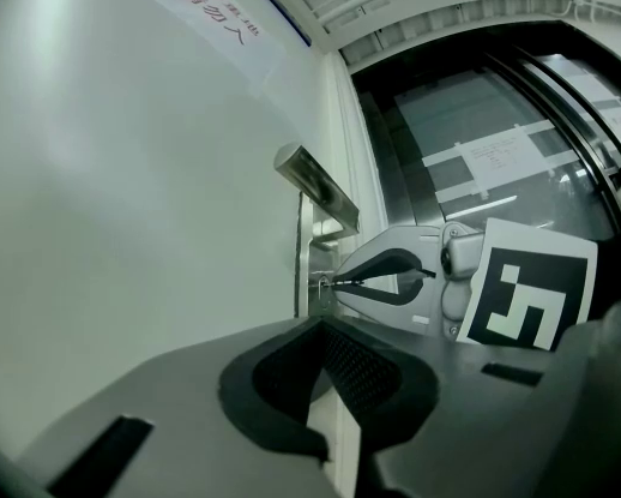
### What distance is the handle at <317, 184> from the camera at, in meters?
0.132 m

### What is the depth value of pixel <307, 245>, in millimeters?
198 mm

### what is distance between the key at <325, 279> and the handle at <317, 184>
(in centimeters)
11.6 cm

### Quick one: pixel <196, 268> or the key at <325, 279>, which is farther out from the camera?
the key at <325, 279>

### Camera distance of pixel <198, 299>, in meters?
0.109 m

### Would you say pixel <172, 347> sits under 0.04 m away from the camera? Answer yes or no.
no

